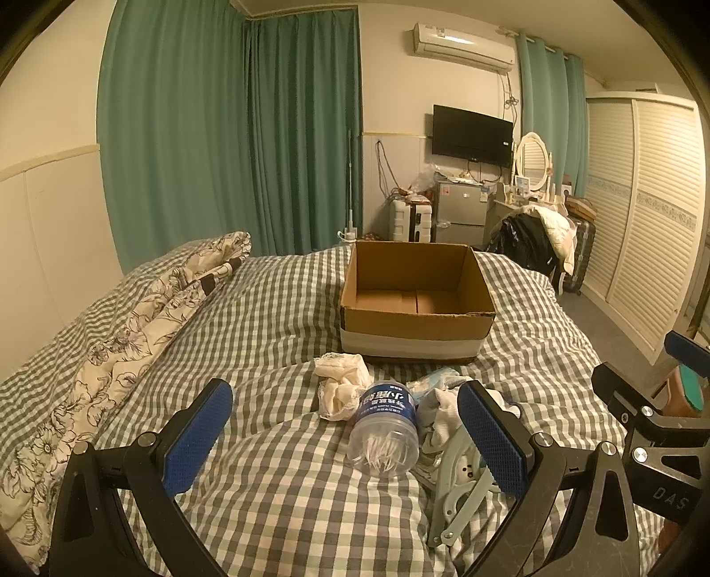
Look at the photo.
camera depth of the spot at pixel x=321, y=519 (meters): 0.155
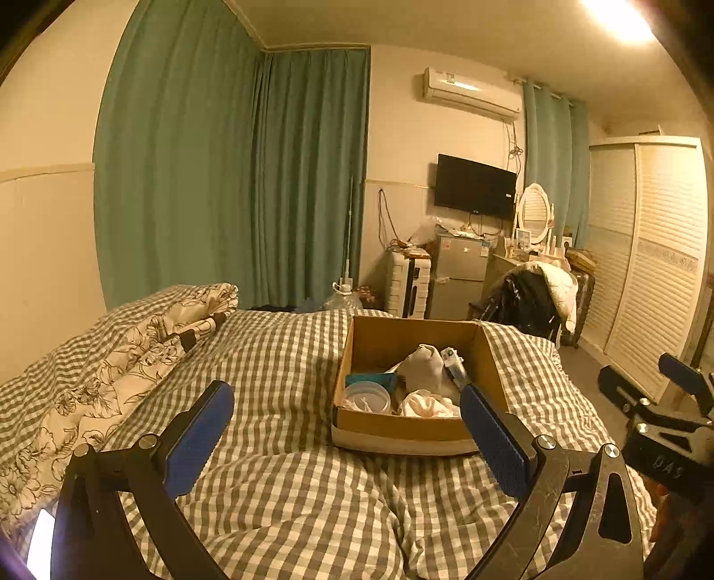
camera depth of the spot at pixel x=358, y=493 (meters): 0.250
